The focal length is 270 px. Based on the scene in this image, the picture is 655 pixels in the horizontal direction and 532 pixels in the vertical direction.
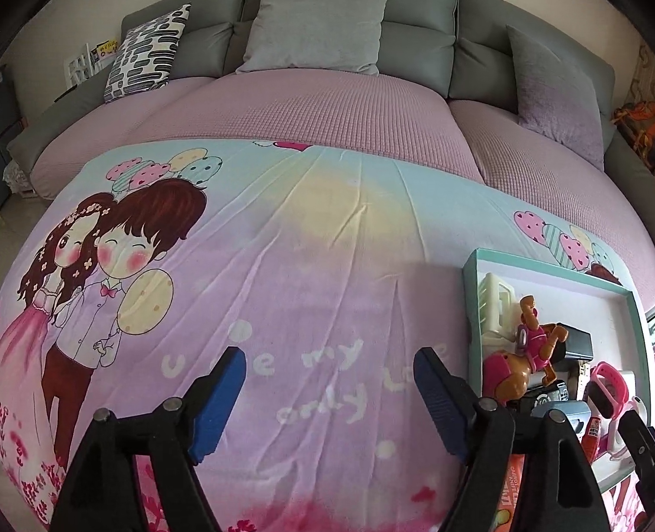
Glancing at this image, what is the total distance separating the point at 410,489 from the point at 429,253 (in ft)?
0.639

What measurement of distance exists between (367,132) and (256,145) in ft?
0.566

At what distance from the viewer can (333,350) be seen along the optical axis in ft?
0.594

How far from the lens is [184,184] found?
0.904 ft

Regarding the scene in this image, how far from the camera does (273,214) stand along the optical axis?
25.0 centimetres

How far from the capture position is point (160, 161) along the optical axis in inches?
12.28

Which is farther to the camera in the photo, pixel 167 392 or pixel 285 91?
pixel 285 91

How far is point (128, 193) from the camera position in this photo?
0.268 metres

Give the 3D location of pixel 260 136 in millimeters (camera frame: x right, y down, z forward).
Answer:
(-104, -203, 371)

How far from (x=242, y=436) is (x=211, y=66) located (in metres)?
1.107

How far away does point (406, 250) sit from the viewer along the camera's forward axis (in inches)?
9.11

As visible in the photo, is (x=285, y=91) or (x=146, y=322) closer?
(x=146, y=322)

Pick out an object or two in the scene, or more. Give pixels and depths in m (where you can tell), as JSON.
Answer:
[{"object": "toy dog", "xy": [524, 360], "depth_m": 0.135}, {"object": "gray couch", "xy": [416, 31]}, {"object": "tray", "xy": [471, 313], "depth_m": 0.182}]

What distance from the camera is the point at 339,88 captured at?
48.7cm

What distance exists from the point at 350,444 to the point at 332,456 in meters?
0.014

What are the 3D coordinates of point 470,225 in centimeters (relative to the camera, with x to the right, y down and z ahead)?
(15.4, -4.5, 25.4)

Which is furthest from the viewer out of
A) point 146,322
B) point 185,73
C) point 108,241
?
point 185,73

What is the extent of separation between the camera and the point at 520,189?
1.170 ft
